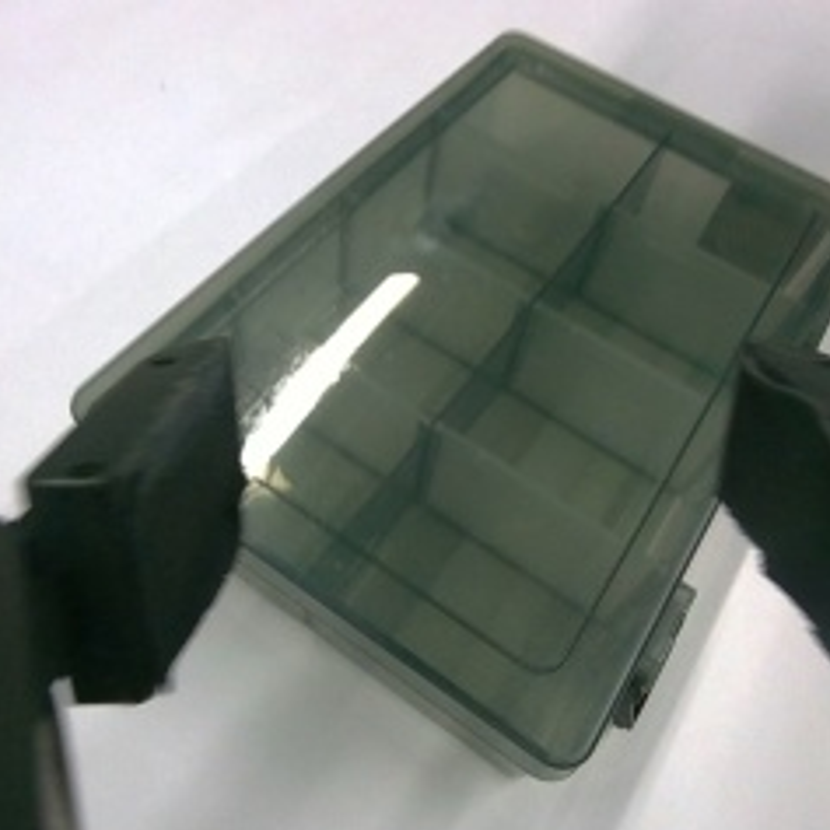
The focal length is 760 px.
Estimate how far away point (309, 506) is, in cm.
20.6
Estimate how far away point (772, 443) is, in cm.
9.6
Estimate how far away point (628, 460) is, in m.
0.220
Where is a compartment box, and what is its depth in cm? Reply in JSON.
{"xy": [488, 313], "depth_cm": 25.1}
